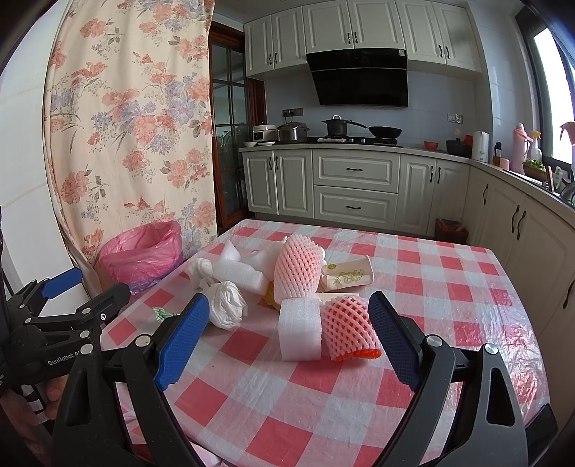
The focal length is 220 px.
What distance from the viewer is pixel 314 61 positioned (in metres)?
1.57

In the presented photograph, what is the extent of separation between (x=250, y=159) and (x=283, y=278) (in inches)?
78.90

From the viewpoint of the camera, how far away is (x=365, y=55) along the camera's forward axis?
134.3 cm

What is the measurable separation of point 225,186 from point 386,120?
179.9 cm

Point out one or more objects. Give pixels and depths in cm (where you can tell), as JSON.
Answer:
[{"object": "orange-pink net", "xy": [349, 325]}, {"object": "foam block", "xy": [300, 329], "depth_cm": 24.2}, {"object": "flattened paper cup", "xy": [347, 277], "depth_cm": 37.9}]

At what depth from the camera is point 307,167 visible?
73.62 inches

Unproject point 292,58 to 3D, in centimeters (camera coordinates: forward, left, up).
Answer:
(162.5, -3.6, 172.5)

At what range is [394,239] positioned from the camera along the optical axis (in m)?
0.55

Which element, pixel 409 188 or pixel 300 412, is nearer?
pixel 300 412

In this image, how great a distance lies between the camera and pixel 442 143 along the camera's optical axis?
1.60 m

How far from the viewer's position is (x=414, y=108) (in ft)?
5.28

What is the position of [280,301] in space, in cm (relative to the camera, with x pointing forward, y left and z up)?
(31.5, 1.2, -9.3)

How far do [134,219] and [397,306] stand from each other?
79.9cm

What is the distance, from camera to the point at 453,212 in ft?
4.59

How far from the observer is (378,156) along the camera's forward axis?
1552 mm

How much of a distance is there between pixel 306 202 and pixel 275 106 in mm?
1304

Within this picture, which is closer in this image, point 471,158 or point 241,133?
point 471,158

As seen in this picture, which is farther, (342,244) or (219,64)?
(219,64)
